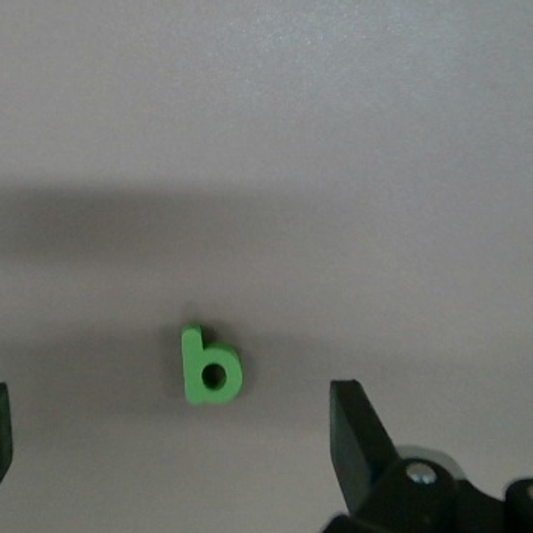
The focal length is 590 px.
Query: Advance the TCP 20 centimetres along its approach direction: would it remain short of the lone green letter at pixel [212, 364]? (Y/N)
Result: N
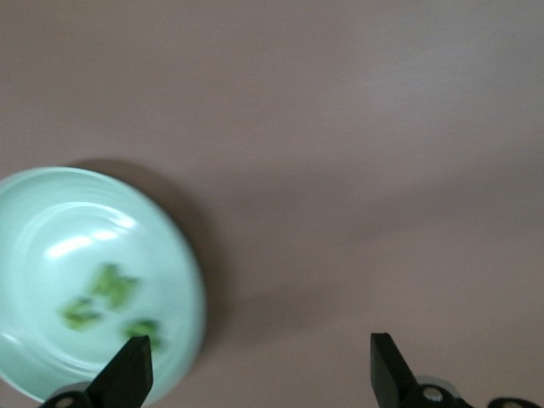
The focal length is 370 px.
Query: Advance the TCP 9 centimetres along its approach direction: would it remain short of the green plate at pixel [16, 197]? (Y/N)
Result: Y
